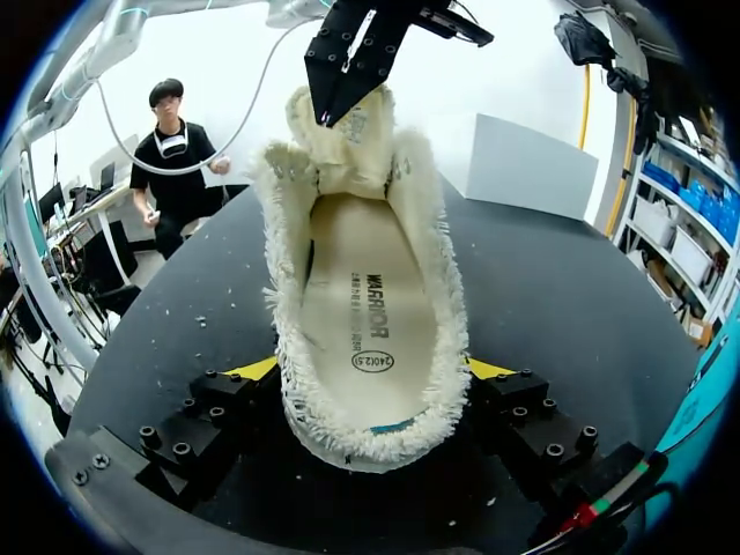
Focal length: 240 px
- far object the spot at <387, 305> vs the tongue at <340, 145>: the tongue at <340, 145>
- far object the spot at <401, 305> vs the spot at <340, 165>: the spot at <340, 165>
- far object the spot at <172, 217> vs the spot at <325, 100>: the spot at <172, 217>
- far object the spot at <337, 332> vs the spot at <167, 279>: the spot at <167, 279>
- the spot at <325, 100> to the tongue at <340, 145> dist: 0.043 m
